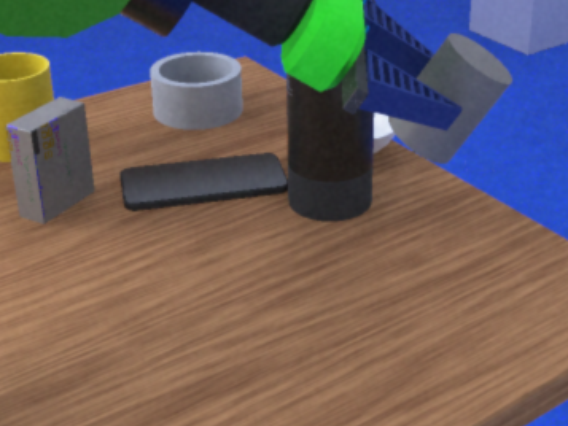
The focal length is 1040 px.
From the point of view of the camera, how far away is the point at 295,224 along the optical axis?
0.909m

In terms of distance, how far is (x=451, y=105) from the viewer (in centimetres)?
47.0

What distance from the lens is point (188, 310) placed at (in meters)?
0.805

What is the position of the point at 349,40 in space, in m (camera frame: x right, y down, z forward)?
(0.028, -0.074, 0.442)

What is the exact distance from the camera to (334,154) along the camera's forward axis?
87.8cm

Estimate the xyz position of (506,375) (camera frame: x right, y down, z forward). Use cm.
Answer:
(15.7, 11.5, 72.7)

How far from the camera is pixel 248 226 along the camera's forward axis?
2.980 ft

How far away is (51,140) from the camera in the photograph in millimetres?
897

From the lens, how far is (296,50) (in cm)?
44.5

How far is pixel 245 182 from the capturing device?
960 millimetres

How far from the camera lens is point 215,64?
44.19 inches
